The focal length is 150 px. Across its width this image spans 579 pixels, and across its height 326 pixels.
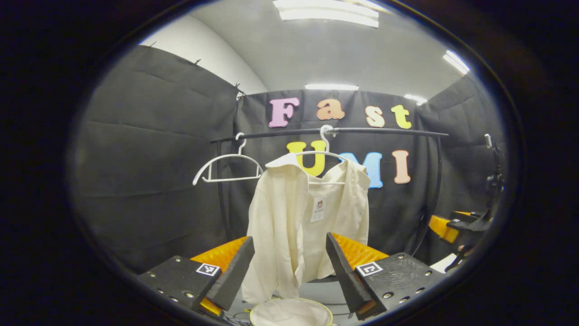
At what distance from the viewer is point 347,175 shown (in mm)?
454

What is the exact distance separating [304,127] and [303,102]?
289mm

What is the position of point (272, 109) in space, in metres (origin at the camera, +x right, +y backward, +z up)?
(-0.163, -1.286, 0.605)

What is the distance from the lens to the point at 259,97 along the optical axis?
4.343ft

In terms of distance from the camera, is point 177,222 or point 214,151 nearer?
point 177,222

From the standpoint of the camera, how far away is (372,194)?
886mm

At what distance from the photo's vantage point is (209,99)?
101.8cm

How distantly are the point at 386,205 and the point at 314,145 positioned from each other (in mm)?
764

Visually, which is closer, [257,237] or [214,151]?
[257,237]

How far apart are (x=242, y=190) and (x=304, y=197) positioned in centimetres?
85.2

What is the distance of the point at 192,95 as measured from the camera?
0.838 meters

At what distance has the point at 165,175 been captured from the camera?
64.3 centimetres

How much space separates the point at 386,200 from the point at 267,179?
3.154 ft

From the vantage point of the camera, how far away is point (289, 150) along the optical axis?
1129 mm

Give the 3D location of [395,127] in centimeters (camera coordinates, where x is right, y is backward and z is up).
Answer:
(80.4, -84.7, 32.7)

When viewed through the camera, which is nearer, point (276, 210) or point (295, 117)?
point (276, 210)

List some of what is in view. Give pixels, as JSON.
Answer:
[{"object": "pale ceiling", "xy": [344, 54]}]

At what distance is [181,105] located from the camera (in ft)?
2.451
